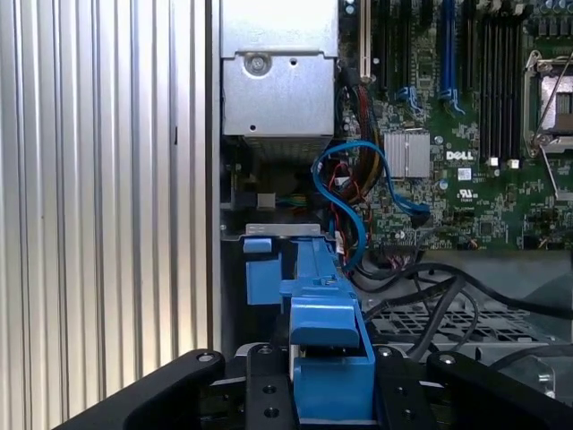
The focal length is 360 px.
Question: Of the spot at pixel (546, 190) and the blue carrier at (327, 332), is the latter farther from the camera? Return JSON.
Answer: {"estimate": false}

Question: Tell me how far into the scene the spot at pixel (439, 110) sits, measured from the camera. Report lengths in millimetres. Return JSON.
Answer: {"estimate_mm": 342}

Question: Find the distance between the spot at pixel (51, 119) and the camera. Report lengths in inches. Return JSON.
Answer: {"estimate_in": 13.5}

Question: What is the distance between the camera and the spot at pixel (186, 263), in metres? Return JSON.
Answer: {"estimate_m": 0.351}

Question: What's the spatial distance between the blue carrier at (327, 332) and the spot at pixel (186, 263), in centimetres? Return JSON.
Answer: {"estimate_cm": 27.3}

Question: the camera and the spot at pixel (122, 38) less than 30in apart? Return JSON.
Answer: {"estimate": true}

